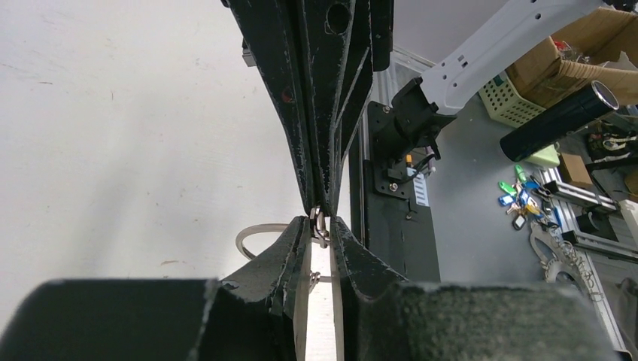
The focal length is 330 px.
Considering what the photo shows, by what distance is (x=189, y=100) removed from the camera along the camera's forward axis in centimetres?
45.9

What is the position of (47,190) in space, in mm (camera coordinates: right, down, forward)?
(-290, 8, 339)

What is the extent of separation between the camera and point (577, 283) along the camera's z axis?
2.150 ft

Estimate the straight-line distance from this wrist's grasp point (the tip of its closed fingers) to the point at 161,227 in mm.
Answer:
289

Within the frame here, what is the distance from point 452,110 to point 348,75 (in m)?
0.355

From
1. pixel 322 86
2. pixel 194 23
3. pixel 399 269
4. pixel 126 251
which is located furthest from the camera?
pixel 194 23

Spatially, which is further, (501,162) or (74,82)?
(501,162)

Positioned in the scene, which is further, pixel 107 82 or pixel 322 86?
pixel 107 82

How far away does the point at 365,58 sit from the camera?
15.6cm

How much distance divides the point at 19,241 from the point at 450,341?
1.364ft

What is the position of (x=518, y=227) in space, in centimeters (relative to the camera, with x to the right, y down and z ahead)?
(39.5, 9.0, 65.6)

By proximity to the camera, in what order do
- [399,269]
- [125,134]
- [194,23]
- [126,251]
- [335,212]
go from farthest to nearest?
[194,23] → [399,269] → [125,134] → [126,251] → [335,212]

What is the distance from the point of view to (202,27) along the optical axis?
529 millimetres

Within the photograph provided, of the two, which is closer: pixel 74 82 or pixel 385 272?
pixel 385 272

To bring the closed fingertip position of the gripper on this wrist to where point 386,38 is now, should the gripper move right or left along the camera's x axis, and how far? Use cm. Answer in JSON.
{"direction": "right", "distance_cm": 3.2}

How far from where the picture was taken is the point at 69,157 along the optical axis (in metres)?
0.361

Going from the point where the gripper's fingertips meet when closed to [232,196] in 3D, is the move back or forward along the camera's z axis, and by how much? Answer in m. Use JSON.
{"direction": "forward", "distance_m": 0.275}

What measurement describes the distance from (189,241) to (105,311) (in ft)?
1.230

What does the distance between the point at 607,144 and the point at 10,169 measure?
3853 mm

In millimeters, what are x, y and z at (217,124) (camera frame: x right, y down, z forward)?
(-151, -83, 462)

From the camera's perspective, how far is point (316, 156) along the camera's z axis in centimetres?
13.4

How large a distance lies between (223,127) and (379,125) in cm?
28.2

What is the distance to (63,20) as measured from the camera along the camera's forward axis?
0.430m

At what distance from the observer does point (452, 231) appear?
0.573m

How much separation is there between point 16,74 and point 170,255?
279mm

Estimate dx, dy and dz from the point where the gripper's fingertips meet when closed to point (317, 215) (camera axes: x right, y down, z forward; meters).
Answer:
(-0.001, -0.004, -0.004)

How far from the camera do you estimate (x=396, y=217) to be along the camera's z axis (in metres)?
0.529
